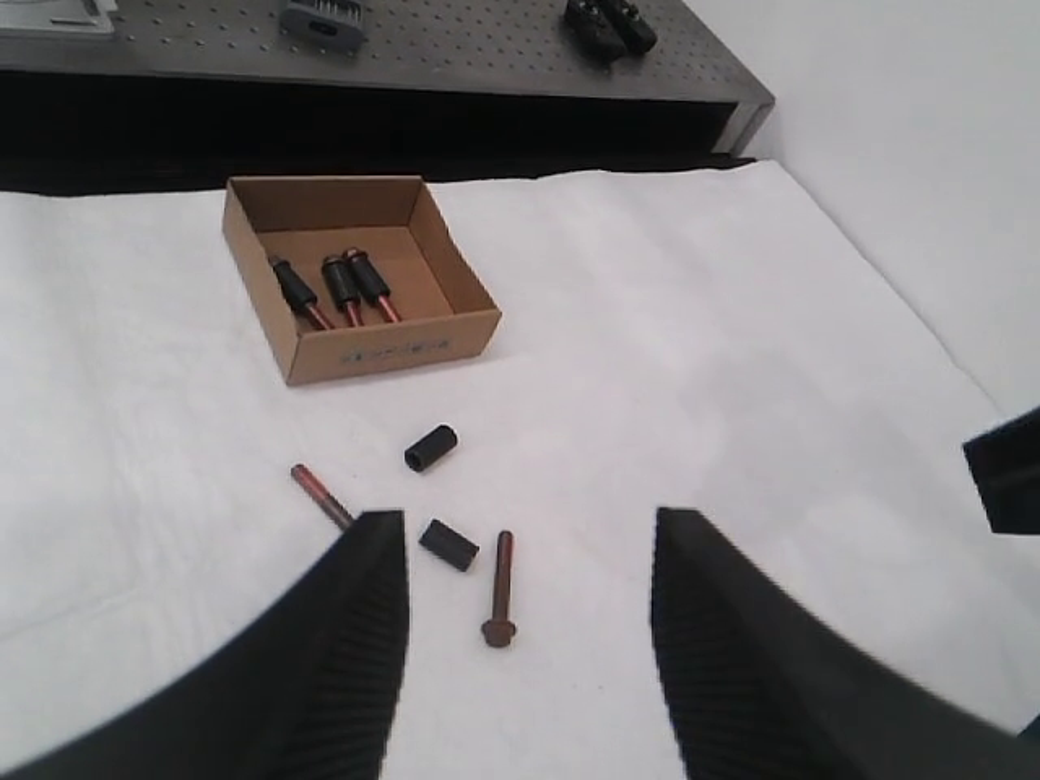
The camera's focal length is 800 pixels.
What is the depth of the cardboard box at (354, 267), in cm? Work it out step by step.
Real size: about 16.0 cm
Opposite edges: (246, 284), (458, 251)
Size in the image = sqrt((458 - 246)^2 + (284 - 251)^2) = 215 px
Distance from the camera = focal length * real size / size in the image = 800 * 16.0 / 215 = 59.5 cm
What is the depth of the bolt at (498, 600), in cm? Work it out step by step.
Real size: about 6.8 cm
Opposite edges: (498, 538), (498, 647)
Size in the image = 647 - 538 = 109 px
Distance from the camera = focal length * real size / size in the image = 800 * 6.8 / 109 = 49.9 cm
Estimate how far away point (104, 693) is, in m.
0.385
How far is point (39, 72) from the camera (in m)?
0.547
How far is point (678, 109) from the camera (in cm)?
91.8
